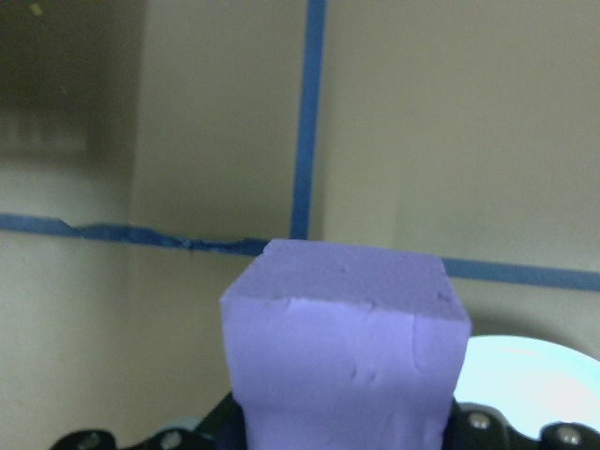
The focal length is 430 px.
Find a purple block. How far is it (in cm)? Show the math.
Position in the image: (346, 347)
Edge pixels: (224, 344), (466, 344)
Apparent size = 466 - 224 = 242 px
Actual size: about 6.2 cm
Distance from the camera = focal length * actual size / apparent size = 430 * 6.2 / 242 = 11.0 cm
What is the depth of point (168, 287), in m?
0.243
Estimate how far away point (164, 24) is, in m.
0.237
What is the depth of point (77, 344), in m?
0.252
